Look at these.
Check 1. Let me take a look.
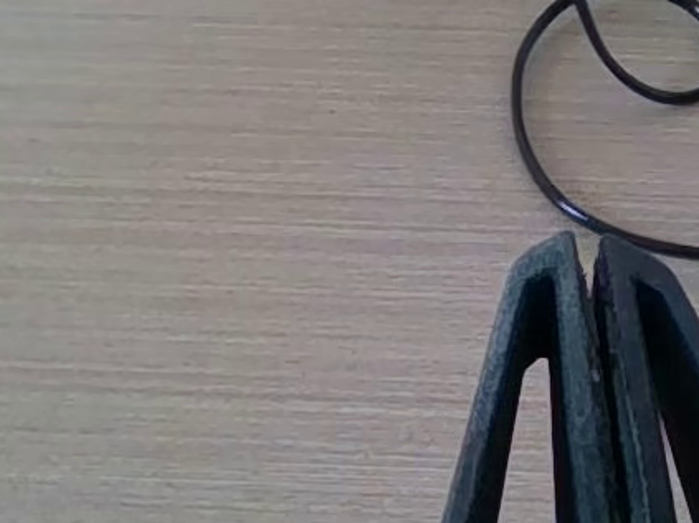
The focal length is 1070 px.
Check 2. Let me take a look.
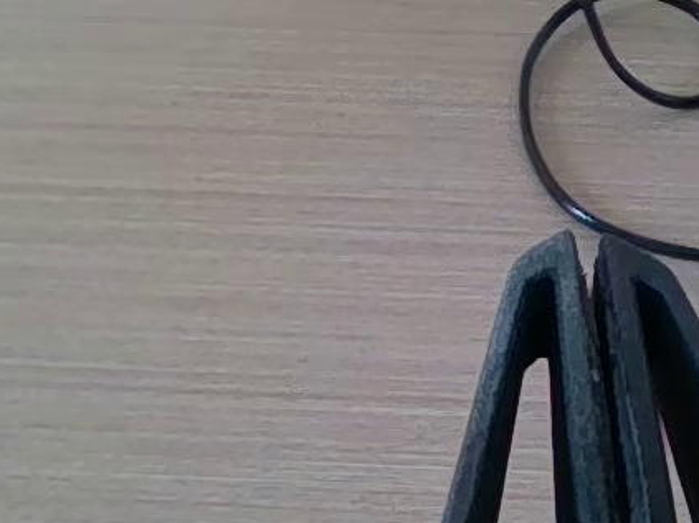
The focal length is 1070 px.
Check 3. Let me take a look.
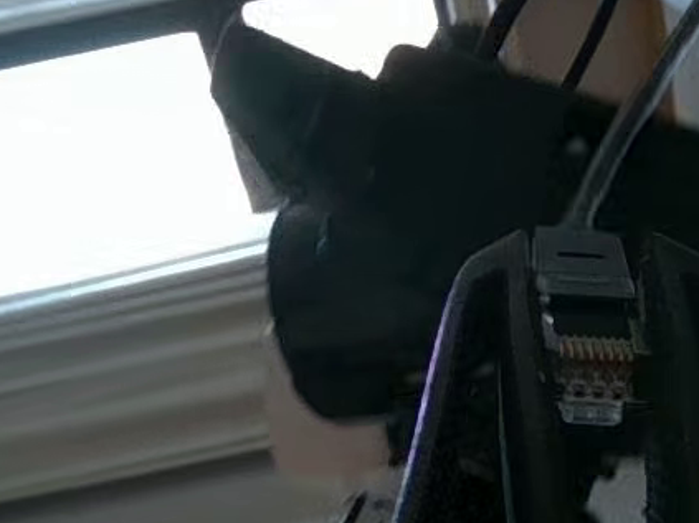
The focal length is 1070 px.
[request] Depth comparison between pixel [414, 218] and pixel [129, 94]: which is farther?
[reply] pixel [129, 94]
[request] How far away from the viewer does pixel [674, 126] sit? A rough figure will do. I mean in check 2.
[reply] 34 centimetres
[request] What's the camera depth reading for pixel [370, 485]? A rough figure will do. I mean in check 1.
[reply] 26 centimetres
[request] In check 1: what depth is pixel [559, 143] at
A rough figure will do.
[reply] 33 centimetres
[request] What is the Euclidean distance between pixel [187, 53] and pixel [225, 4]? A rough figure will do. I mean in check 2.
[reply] 3 centimetres
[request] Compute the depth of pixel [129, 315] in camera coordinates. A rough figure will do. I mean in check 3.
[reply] 336 centimetres
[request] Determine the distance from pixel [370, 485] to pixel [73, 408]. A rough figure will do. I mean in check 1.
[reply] 8 centimetres
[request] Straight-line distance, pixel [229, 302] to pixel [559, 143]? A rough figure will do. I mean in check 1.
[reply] 11 centimetres
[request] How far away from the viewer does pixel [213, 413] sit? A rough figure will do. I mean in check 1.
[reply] 28 centimetres
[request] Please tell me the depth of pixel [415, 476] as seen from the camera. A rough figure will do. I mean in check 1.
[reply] 26 centimetres
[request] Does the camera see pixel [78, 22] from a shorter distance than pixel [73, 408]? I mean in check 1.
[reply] no
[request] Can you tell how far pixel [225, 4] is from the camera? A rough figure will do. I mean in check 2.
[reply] 39 centimetres
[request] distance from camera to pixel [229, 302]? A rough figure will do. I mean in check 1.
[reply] 30 centimetres
